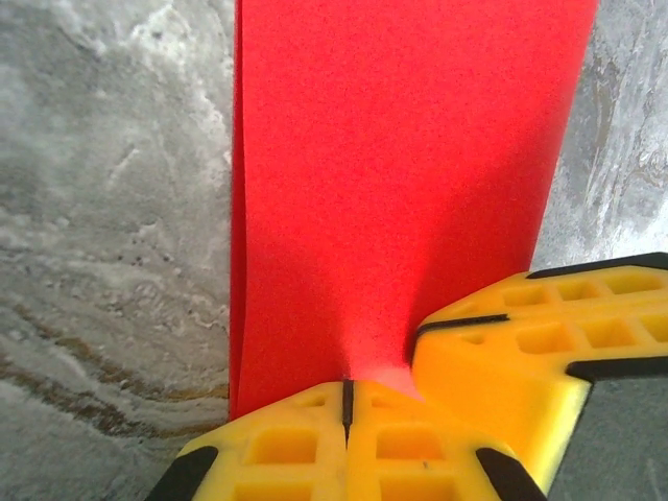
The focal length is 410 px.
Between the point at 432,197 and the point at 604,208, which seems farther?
the point at 604,208

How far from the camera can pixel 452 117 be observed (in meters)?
0.090

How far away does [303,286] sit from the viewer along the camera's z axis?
0.253ft

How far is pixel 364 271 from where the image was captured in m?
0.086

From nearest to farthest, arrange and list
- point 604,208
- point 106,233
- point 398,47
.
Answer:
1. point 106,233
2. point 398,47
3. point 604,208

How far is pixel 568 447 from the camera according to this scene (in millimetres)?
75

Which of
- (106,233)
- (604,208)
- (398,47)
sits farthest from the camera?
(604,208)

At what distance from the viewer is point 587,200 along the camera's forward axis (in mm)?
161

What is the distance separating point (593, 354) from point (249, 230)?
0.220 feet

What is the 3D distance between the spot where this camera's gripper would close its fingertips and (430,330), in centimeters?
2.7

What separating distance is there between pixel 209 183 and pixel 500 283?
0.086 meters

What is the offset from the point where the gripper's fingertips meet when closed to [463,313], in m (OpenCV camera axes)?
(0.030, -0.019, 0.010)

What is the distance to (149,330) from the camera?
0.199 feet

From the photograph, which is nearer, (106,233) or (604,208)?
(106,233)

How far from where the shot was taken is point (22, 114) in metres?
0.045

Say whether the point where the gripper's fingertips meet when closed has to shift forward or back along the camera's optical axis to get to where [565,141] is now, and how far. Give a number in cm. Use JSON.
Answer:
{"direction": "forward", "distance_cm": 4.2}

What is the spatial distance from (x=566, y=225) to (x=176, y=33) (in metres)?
0.149

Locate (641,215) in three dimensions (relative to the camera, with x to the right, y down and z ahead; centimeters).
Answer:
(16.3, -1.9, 21.8)

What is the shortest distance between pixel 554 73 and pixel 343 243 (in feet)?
0.260

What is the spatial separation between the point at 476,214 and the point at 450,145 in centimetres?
2.2

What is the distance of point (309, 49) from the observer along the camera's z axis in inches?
2.55

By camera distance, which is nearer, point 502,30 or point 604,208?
point 502,30

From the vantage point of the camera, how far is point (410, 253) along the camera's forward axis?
94 mm

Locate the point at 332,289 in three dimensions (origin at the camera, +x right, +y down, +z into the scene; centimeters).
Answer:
(-0.1, 0.8, 8.2)

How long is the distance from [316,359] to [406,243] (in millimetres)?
32

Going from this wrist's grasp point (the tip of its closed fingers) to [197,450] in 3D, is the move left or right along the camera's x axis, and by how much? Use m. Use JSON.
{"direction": "left", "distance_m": 0.023}

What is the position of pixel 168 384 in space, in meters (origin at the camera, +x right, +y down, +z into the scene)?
(-0.027, 0.021, 0.065)
